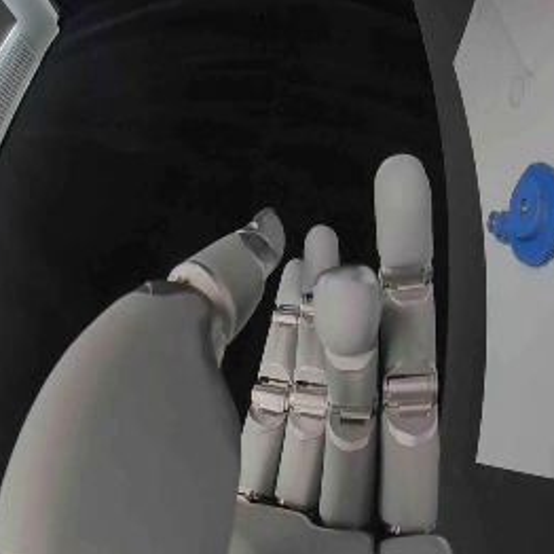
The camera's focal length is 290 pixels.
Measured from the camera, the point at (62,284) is 62.3 centimetres away.
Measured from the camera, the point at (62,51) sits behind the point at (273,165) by 41.7 centimetres.
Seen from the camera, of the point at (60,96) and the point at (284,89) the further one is the point at (60,96).
